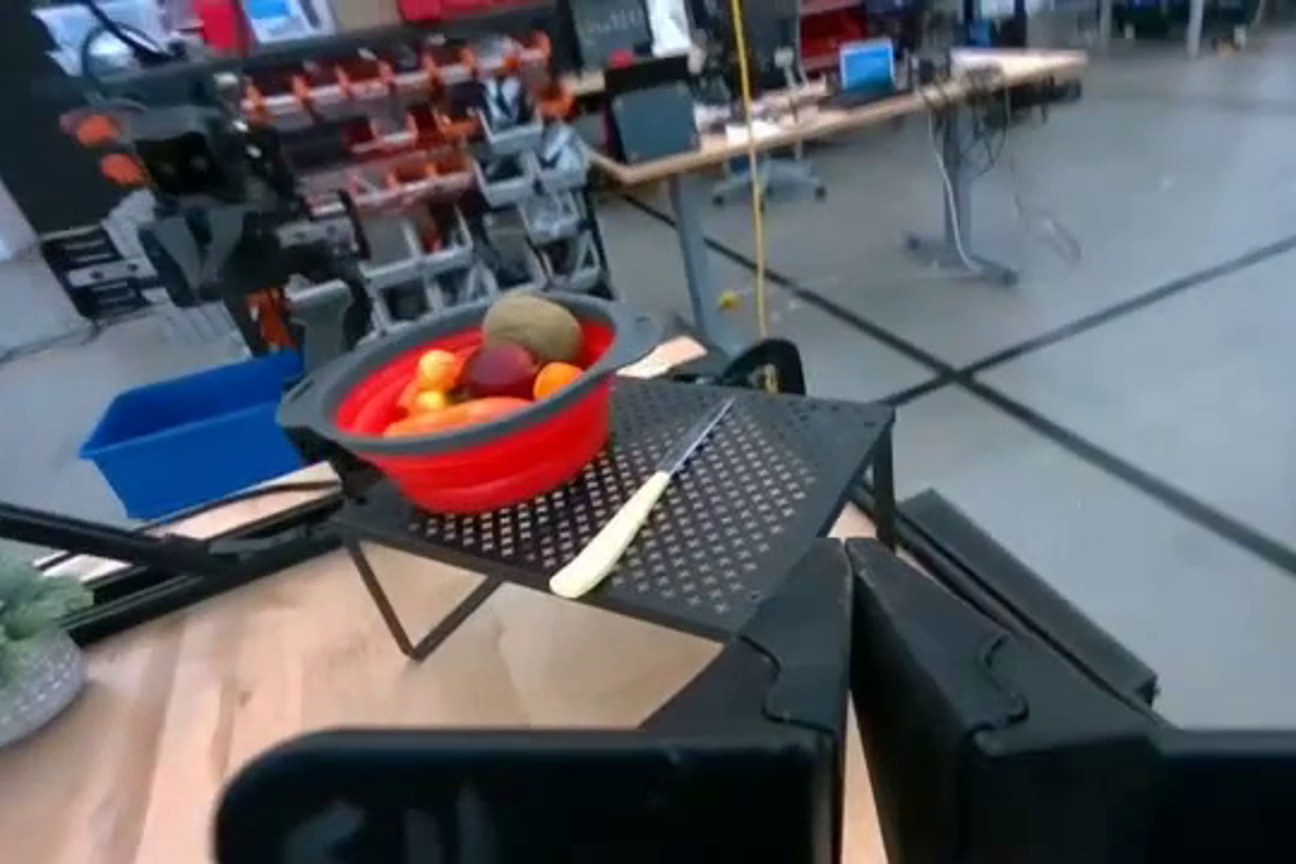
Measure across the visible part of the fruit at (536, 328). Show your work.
True size ~ 6.8 cm
Endpoints: (489, 313), (580, 342)
Apparent size = sqrt((580 - 489)**2 + (342 - 313)**2) = 96 px
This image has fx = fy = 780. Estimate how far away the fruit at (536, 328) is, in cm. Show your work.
Distance = focal length * true size / apparent size = 780 * 6.8 / 96 = 55.2 cm
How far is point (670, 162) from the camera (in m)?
2.30
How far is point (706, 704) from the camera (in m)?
0.06
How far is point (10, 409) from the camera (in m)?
3.16
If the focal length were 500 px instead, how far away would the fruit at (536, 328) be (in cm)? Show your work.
Distance = focal length * true size / apparent size = 500 * 6.8 / 96 = 35.4 cm
